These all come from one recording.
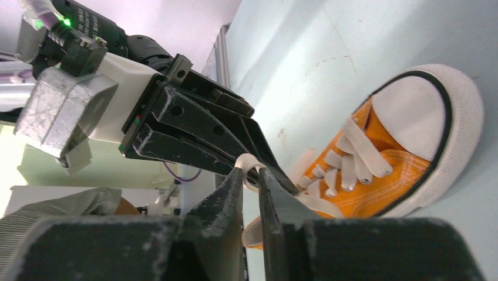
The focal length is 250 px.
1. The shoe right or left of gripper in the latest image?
Right.
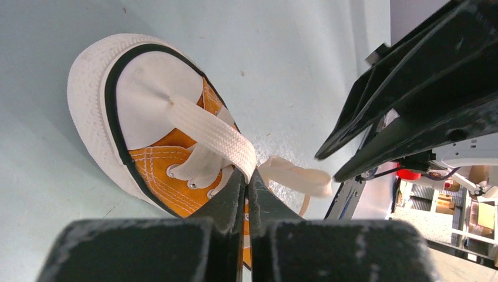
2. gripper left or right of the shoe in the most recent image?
Right.
